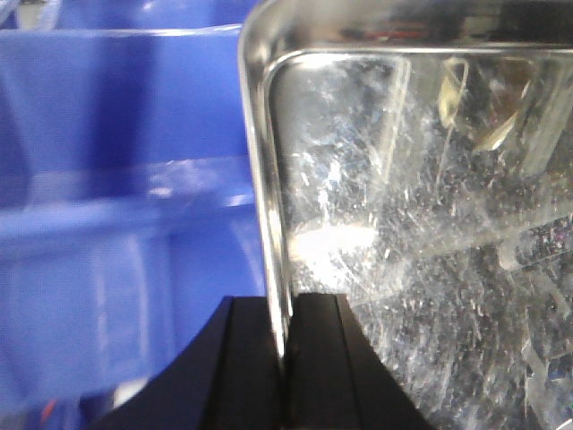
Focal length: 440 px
the point at (x=101, y=361) depth (from camera): 11.9in
the point at (x=320, y=310) depth estimate: 4.0in
depth to the point at (x=361, y=135): 7.4in
dist the point at (x=320, y=310) to the point at (x=208, y=158): 20.4in
the point at (x=408, y=330) ↔ the point at (x=303, y=243) distance: 2.1in
farther target (the point at (x=408, y=330), the point at (x=208, y=158)): The point at (x=208, y=158)
